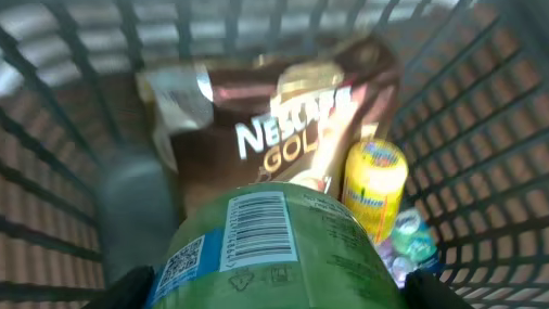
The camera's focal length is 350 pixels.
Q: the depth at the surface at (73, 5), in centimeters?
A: about 19.4 cm
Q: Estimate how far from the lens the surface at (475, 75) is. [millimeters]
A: about 328 mm
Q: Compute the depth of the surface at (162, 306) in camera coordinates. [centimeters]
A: about 7.1 cm
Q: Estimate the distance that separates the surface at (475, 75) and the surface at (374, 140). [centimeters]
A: about 11.3 cm
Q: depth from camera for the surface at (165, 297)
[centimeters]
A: about 7.2 cm
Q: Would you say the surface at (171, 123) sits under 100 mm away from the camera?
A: nope
